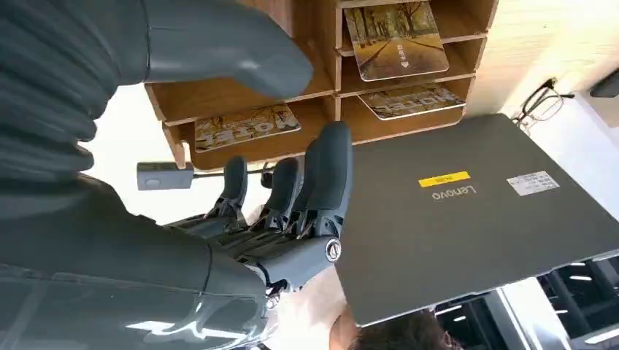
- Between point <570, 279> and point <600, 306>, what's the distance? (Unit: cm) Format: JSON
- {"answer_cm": 44.6}
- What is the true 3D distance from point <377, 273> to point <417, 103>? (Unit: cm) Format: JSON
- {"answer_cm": 20.8}
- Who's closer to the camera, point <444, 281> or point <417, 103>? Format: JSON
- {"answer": "point <417, 103>"}
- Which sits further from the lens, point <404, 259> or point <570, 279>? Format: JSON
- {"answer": "point <570, 279>"}
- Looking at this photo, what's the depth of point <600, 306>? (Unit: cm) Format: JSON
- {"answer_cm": 447.9}
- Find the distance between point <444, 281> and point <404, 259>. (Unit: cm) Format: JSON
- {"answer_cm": 4.6}
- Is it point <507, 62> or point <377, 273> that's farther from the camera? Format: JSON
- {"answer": "point <507, 62>"}
